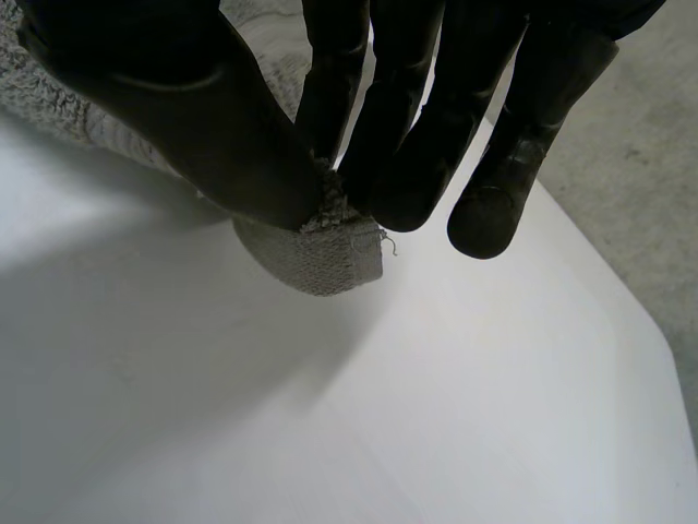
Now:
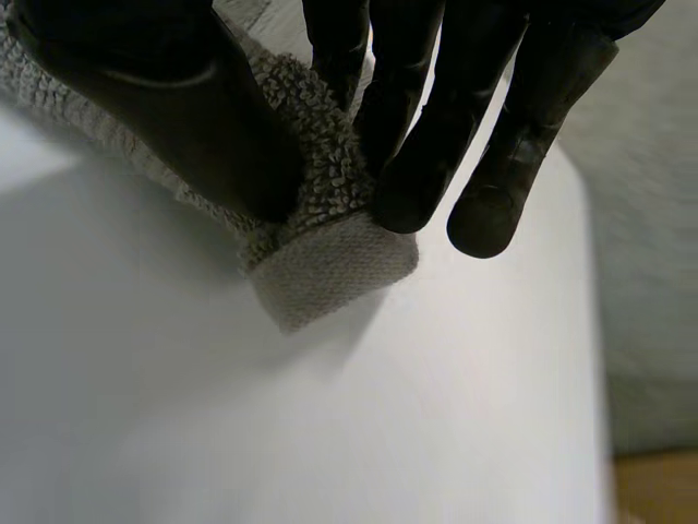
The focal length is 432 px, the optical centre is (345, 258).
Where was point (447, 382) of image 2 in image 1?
out of view
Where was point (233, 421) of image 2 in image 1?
out of view
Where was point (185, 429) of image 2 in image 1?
out of view
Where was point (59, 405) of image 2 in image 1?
out of view
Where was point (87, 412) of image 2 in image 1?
out of view
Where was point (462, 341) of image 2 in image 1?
out of view
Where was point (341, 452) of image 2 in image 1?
out of view
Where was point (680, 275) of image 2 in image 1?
out of view
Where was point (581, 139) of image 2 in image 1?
[658, 293]
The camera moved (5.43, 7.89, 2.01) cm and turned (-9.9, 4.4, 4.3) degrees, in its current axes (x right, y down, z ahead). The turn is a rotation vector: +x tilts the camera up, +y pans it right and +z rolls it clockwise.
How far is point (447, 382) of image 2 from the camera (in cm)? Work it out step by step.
In image 1: out of view, so can't triangulate
Estimated depth ~ 22.2 cm
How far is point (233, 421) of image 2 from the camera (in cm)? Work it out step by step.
In image 1: out of view, so can't triangulate
Estimated depth ~ 14.1 cm
